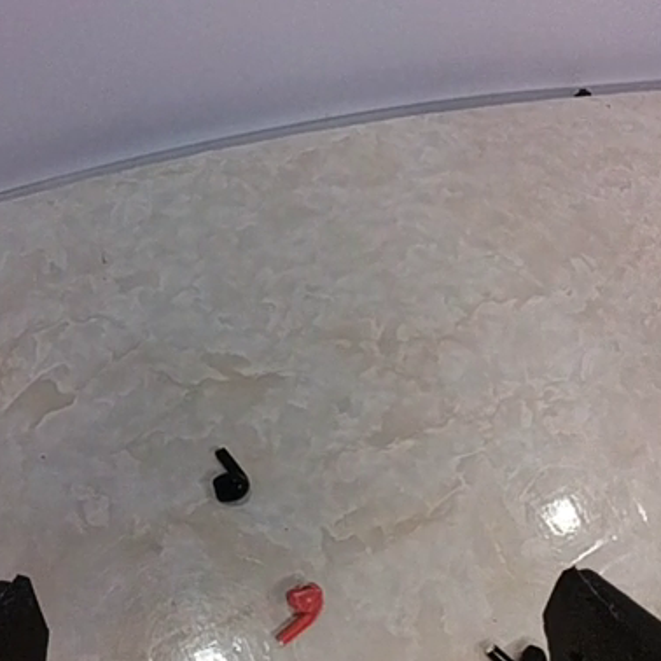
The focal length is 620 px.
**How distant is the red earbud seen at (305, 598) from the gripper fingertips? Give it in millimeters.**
186

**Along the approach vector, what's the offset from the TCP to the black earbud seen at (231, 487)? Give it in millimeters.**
171

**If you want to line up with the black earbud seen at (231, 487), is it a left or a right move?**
left

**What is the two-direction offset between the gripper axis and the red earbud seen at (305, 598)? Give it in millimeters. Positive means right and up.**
[8, -146]

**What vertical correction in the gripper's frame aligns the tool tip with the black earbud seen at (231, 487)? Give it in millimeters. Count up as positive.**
-124

